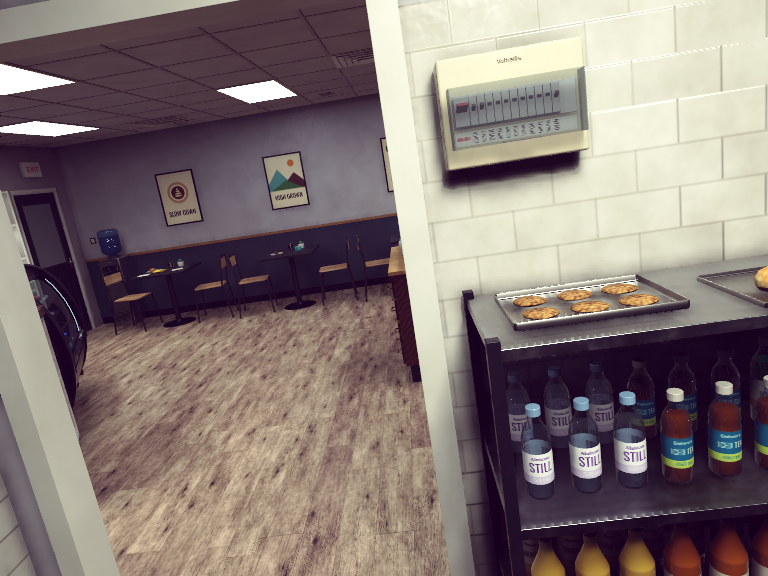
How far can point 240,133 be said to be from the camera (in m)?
7.331

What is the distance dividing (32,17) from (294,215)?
635.4 cm

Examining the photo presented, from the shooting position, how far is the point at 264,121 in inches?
286.78

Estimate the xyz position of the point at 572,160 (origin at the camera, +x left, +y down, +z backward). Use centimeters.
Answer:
(-45.1, -30.5, -127.7)

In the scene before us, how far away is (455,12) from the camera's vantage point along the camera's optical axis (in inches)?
47.71

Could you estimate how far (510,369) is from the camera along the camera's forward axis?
1404 millimetres

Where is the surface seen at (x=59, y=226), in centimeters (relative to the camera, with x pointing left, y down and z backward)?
(448.3, -85.0, -737.6)

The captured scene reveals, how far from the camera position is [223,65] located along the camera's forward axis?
164.56 inches

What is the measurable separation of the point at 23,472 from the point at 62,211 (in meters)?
7.051

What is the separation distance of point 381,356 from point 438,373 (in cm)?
343.0

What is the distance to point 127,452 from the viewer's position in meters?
3.723

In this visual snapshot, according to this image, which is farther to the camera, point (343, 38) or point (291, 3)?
point (343, 38)

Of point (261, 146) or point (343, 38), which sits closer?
point (343, 38)

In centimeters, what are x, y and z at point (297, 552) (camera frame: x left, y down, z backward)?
(39.8, 121.8, -245.8)

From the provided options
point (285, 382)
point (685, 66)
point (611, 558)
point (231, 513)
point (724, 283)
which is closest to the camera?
point (724, 283)

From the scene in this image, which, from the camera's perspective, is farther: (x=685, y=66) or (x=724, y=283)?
(x=685, y=66)

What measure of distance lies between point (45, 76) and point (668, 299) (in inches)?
162.08

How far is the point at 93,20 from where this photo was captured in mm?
1236

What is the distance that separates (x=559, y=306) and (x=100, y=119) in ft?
19.783

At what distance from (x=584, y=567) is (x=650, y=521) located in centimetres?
22.4

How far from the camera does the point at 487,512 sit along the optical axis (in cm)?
150.4

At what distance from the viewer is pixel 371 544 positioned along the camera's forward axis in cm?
243.4

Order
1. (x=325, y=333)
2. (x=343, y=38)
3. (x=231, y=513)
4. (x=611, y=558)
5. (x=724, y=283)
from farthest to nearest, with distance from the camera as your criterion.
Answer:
(x=325, y=333) > (x=343, y=38) > (x=231, y=513) > (x=611, y=558) > (x=724, y=283)
